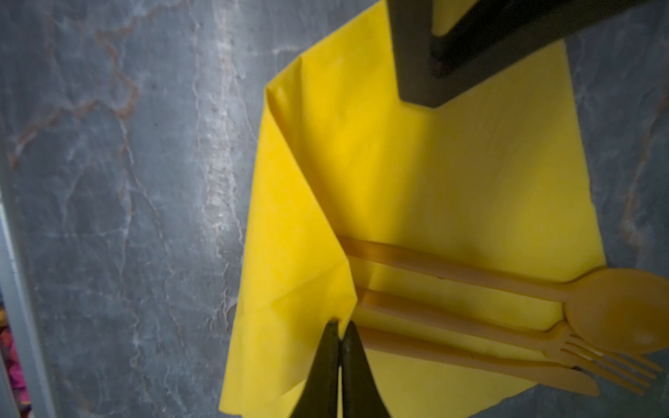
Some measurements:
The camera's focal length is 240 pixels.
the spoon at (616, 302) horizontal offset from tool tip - right by 133 mm
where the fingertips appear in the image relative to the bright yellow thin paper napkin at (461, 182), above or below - below
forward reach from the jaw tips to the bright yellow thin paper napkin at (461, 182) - 29 mm
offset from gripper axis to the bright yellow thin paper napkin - right by 53 mm and up by 50 mm
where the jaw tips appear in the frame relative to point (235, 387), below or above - above
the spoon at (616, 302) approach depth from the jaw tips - 16 mm
